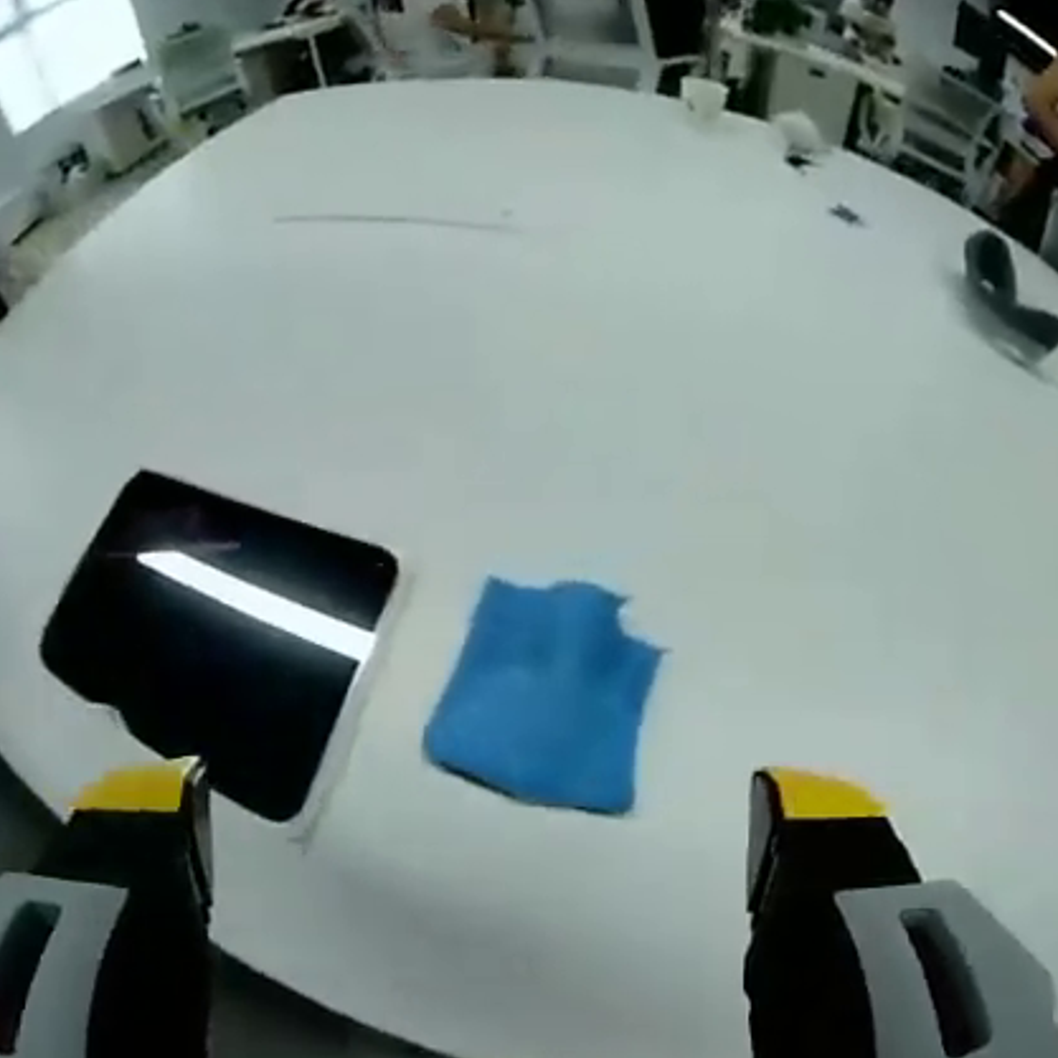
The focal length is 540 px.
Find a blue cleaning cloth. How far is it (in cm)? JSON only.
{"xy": [539, 714], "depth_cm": 22.8}
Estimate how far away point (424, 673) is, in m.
0.262
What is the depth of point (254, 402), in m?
0.366
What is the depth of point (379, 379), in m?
0.361
